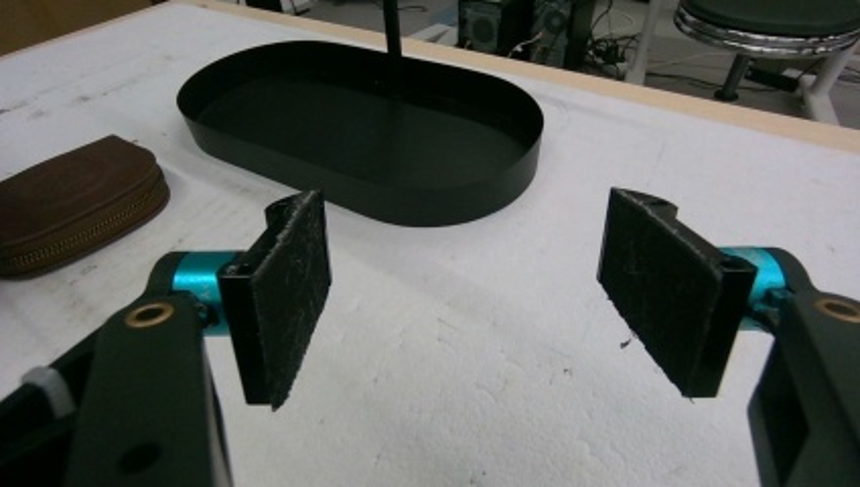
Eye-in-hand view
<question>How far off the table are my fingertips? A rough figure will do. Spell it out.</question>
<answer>Ten centimetres</answer>
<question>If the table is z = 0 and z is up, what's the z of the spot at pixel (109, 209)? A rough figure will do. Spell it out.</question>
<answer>Two centimetres</answer>
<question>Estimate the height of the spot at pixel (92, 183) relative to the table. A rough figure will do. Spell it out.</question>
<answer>Three centimetres</answer>
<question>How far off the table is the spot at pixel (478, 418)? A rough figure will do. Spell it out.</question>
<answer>Zero centimetres</answer>
